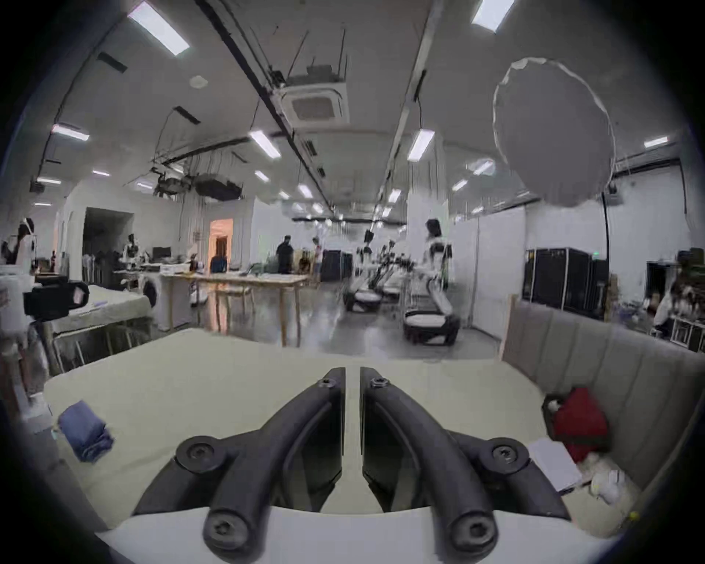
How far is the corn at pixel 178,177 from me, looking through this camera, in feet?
No corn visible.

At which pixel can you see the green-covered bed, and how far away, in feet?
228,401, 1.8 feet

